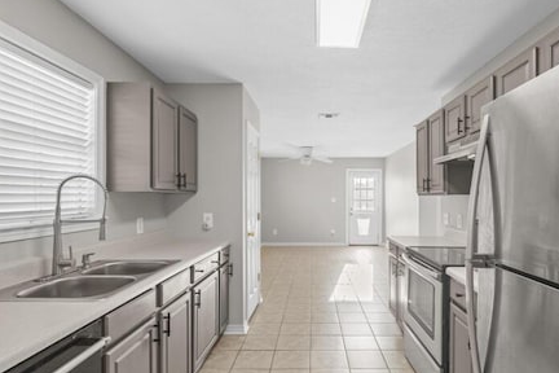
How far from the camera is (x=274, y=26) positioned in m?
2.41

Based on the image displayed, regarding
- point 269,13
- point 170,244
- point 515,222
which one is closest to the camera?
point 515,222

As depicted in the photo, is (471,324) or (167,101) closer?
(471,324)

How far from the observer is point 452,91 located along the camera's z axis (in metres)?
3.58

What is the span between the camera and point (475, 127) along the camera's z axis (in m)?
2.35

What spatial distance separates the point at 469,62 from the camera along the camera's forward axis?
286 cm

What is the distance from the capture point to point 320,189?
31.9ft

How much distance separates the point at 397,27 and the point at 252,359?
273 centimetres

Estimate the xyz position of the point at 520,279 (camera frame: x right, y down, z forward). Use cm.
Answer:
(65, 25, 91)

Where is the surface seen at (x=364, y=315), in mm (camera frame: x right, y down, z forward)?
(975, 1463, 3971)

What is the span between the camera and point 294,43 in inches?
104

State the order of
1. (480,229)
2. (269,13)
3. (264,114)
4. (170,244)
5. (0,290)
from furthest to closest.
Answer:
1. (264,114)
2. (170,244)
3. (269,13)
4. (0,290)
5. (480,229)

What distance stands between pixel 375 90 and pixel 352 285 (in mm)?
2985

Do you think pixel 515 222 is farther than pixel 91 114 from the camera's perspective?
No

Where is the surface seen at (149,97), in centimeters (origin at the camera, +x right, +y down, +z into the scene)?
(-92, -63, 272)

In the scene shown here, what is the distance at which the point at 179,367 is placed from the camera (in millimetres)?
2270

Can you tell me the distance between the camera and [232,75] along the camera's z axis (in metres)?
3.38

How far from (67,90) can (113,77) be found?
512 millimetres

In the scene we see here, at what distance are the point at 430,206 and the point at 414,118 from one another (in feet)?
4.75

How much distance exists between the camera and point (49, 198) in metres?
2.17

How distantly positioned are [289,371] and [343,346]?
0.65 metres

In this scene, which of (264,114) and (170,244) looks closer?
(170,244)

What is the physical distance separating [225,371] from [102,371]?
150 centimetres
